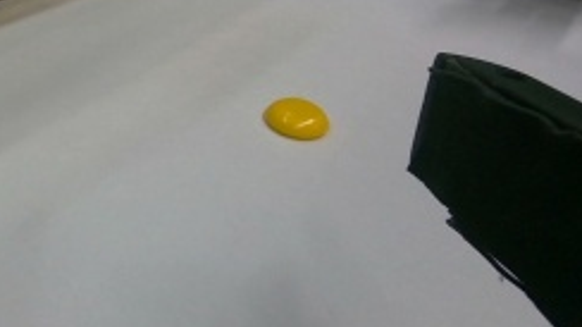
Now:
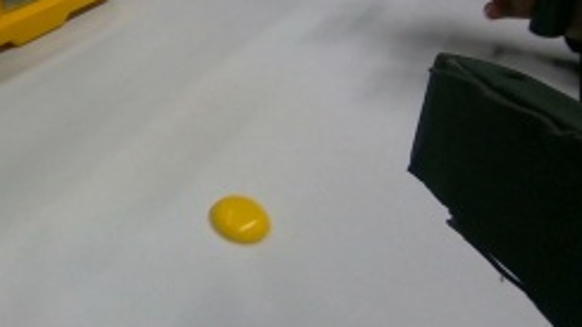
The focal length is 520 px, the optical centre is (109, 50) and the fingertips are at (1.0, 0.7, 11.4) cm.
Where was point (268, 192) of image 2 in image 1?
[326, 97]
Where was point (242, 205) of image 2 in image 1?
[299, 105]
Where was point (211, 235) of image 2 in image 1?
[265, 131]
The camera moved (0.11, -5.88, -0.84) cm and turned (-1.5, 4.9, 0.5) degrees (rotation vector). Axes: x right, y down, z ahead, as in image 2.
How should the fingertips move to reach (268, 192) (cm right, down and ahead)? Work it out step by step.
In image 1: (326, 97)
Lens distortion: small
Without the rotation = (326, 97) rotated by (1.5, -4.9, -0.5) degrees = (275, 80)
Disparity in y = 80 - 192 = -112 px
Pixels from centre = 80 - 50 = 30 px
Depth = (focal length · move down - pixels from centre · move ahead) / disparity = (520 · (-5.88) - 30 · (-0.84)) / (-112) = (-3057.6 - (-25.2)) / (-112) = -3032.4 / (-112) = 27.1 cm
Right of the camera = (x - centre x) · depth / focal length = (268 - 109) · 27.1 / 520 = 8.3 cm
Down from the camera = (y - centre y) · depth / focal length = (192 - 50) · 27.1 / 520 = 7.4 cm
Offset = (right, down, depth) - fingertips = (8.3, 7.4, 27.1) - (1.0, 0.7, 11.4) = (7.3, 6.7, 15.7) cm
Between the fingers? no
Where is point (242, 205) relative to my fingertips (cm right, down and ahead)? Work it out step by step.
In image 1: (299, 105)
Lens distortion: small
Without the rotation = (299, 105) rotated by (1.5, -4.9, -0.5) degrees = (250, 89)
Disparity in y = 89 - 205 = -116 px
Pixels from centre = 89 - 50 = 39 px
Depth = (focal length · move down - pixels from centre · move ahead) / disparity = (520 · (-5.88) - 39 · (-0.84)) / (-116) = (-3057.6 - (-32.76)) / (-116) = -3024.84 / (-116) = 26.1 cm
Right of the camera = (x - centre x) · depth / focal length = (242 - 109) · 26.1 / 520 = 6.7 cm
Down from the camera = (y - centre y) · depth / focal length = (205 - 50) · 26.1 / 520 = 7.8 cm
Offset = (right, down, depth) - fingertips = (6.7, 7.8, 26.1) - (1.0, 0.7, 11.4) = (5.7, 7.1, 14.7) cm
Between the fingers? no
